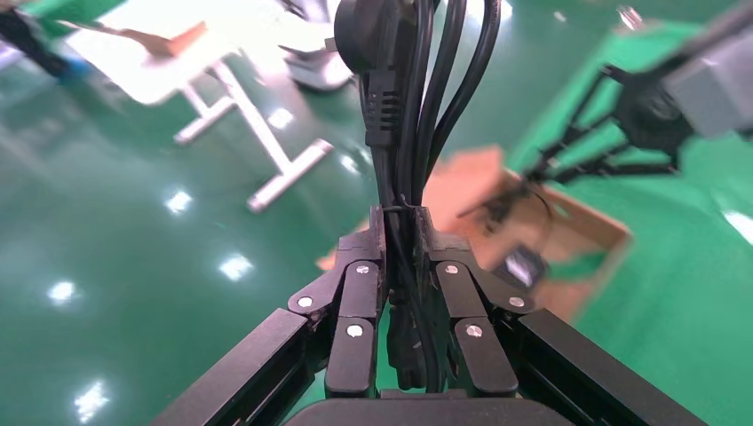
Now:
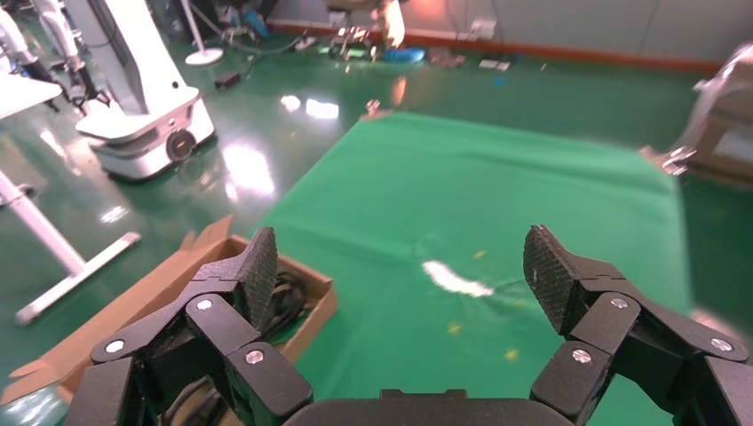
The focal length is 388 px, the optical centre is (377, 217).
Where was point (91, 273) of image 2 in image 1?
[298, 175]
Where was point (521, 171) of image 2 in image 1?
out of view
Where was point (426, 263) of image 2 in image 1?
[729, 215]
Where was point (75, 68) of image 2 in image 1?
out of view
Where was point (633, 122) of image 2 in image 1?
out of view
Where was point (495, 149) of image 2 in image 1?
out of view
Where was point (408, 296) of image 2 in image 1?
[708, 251]
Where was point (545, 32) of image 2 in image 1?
out of view
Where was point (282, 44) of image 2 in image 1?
out of view
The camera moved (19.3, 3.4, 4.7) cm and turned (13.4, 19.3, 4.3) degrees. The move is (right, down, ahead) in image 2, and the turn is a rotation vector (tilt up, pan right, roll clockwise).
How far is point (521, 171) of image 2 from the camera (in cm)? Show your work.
Same point in image 1: out of view, so can't triangulate
Depth ≈ 67.2 cm
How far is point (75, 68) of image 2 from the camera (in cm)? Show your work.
Same point in image 1: out of view, so can't triangulate
Depth ≈ 164.5 cm
